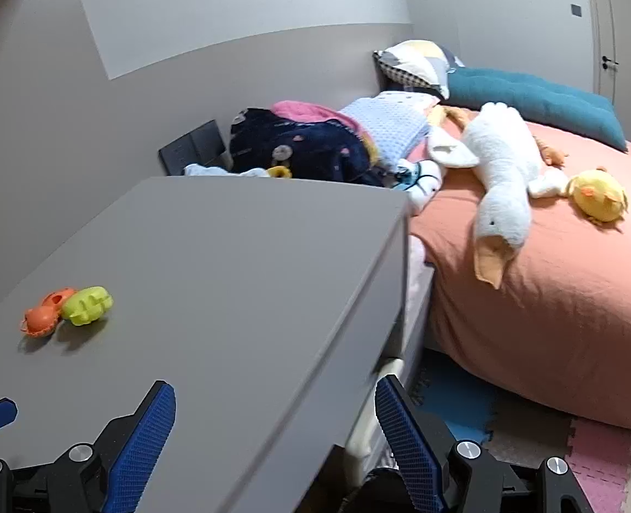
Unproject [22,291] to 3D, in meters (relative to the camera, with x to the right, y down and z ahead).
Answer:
(-0.444, 0.038, 0.368)

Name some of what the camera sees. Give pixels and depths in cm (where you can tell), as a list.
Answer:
- white goose plush [502,176]: 77.5 cm
- yellow plush [598,198]
- orange sheet [576,302]
- dresser drawer [352,367]: 30.8 cm

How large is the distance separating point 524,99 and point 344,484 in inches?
72.13

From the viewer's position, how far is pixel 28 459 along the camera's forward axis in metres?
0.16

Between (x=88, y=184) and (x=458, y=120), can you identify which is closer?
(x=88, y=184)

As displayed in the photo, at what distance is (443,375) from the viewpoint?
957mm

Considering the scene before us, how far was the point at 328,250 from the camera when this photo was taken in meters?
0.32

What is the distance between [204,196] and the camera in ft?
1.51

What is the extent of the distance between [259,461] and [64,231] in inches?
20.19

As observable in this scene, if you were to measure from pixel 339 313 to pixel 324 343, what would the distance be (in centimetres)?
3.0

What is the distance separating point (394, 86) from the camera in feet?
5.59

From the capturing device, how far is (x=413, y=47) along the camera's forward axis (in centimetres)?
159.6

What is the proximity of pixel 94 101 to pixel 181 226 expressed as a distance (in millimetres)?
326

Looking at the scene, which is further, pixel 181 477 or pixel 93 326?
pixel 93 326

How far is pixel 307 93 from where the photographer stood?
1049mm

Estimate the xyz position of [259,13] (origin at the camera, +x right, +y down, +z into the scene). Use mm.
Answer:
(-130, -699, 766)

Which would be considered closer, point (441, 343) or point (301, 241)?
point (301, 241)

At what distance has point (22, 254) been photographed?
1.273 feet
